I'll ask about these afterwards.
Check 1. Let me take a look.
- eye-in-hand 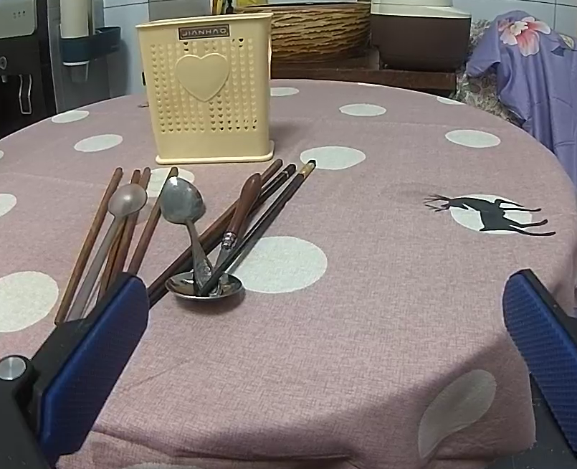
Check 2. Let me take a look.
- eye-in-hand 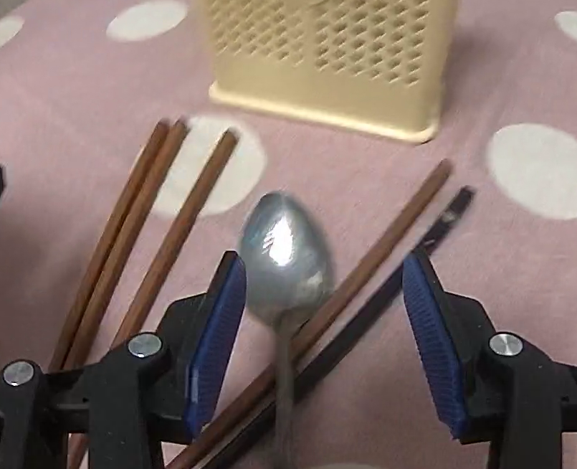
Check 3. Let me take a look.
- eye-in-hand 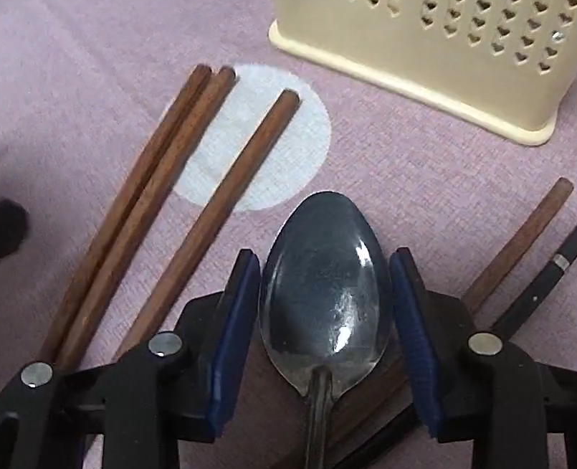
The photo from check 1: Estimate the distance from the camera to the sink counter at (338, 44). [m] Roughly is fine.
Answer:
~0.99 metres
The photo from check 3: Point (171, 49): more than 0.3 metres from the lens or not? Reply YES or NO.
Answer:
NO
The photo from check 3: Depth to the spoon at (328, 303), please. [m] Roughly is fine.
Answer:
~0.12 metres
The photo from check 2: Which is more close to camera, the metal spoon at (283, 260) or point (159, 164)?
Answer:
the metal spoon at (283, 260)
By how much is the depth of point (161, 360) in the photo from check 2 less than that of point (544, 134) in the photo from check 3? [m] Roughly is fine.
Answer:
0.07 metres
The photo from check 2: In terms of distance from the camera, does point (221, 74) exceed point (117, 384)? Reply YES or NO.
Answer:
YES
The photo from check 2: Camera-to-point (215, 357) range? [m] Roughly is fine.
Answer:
~0.09 metres
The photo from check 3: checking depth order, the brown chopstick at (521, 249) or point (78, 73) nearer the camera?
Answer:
the brown chopstick at (521, 249)
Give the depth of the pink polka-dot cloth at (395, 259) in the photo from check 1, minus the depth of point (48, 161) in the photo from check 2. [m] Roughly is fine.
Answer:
0.07 metres
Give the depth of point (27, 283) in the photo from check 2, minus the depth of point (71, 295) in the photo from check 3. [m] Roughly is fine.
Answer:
0.05 metres
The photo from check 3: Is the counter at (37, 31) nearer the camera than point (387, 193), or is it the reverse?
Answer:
point (387, 193)
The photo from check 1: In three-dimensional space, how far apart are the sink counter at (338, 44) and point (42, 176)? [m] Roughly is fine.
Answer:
~0.79 metres
